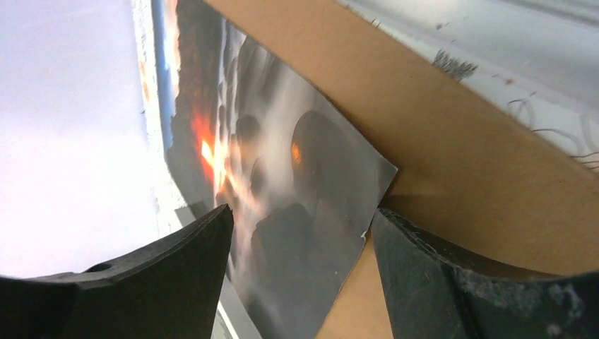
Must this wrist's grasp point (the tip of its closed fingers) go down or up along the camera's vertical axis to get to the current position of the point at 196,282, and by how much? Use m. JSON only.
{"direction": "down", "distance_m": 0.018}

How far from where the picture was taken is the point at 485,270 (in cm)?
6.9

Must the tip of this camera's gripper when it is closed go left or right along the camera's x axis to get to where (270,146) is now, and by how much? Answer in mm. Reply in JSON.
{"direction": "left", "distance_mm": 23}

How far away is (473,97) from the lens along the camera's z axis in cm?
10.6

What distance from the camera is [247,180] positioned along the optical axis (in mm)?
276

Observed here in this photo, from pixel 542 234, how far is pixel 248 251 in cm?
26.1

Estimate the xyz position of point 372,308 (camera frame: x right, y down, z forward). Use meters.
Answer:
(0.041, 0.079, 0.178)

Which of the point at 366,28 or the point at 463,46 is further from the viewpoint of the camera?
the point at 366,28

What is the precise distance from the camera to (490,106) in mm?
103

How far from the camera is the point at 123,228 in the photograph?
0.73 meters

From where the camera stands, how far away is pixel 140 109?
58.3cm

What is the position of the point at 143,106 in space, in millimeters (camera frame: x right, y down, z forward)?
(-305, -128, 582)

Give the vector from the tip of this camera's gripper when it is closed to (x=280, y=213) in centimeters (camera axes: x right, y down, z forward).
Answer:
(-1.7, 1.4, 9.1)

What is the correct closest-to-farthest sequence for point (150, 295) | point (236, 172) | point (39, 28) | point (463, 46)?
point (150, 295)
point (463, 46)
point (236, 172)
point (39, 28)

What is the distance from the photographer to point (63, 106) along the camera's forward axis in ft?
1.66

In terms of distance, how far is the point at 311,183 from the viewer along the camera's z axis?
19.7 cm

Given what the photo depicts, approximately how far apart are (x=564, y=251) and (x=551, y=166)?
0.03 meters

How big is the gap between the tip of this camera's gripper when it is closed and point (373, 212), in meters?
0.04

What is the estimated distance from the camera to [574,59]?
8.5 cm

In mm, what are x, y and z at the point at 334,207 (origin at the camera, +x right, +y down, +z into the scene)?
(19, 21, 183)

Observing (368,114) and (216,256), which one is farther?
(368,114)

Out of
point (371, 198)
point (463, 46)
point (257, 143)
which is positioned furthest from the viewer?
point (257, 143)

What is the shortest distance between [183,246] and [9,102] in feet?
1.86

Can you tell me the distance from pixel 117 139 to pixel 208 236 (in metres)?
0.59

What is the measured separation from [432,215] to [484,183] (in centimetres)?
2.7

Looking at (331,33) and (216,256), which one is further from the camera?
(331,33)

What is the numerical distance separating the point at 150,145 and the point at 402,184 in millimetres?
593
